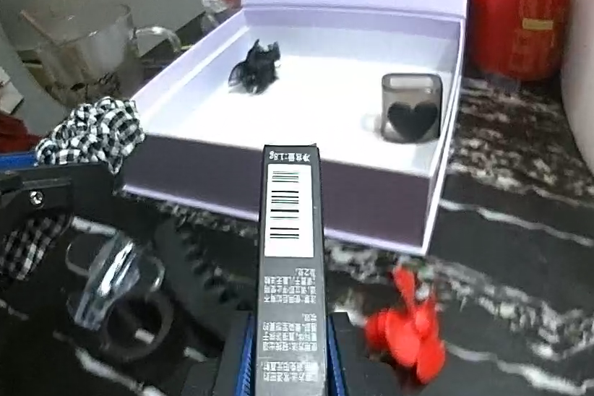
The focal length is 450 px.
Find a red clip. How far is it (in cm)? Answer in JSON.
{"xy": [408, 329], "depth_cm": 18.7}
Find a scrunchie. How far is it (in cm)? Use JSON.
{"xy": [97, 130], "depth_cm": 16.7}
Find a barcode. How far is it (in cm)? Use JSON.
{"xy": [290, 210], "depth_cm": 12.7}
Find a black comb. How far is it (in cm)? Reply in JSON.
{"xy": [199, 285], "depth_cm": 23.4}
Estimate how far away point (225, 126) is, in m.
0.368
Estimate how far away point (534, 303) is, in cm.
21.5
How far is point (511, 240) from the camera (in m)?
0.247
